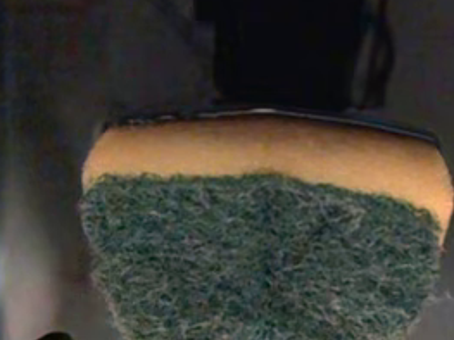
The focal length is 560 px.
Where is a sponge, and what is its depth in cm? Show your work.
Pixel: (266, 220)
Opposite edges: (106, 296), (428, 296)
Span in pixels = 428 − 106 = 322 px
True span ≈ 4.8 cm
Depth = focal length × true span / span in pixels = 560 × 4.8 / 322 = 8.3 cm
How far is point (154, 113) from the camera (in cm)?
9.8
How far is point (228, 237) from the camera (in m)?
0.081
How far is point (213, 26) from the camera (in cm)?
9.4
